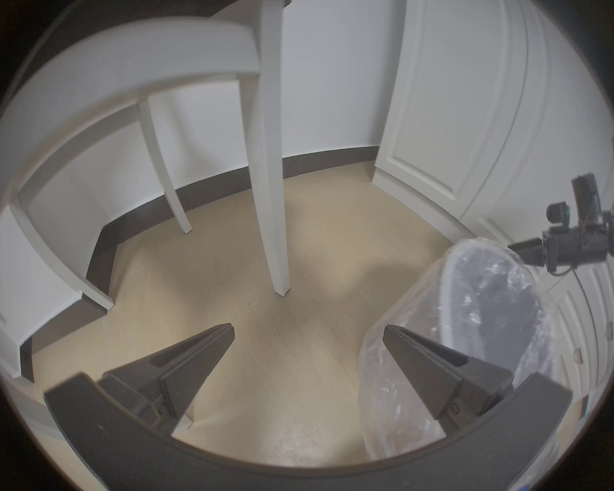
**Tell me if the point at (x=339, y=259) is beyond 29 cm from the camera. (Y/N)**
Y

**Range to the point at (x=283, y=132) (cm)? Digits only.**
54

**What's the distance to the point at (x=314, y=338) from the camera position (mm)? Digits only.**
291

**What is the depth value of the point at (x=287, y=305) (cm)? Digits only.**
33

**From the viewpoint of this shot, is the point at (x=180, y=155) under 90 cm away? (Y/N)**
Y

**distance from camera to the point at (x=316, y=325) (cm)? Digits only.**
31

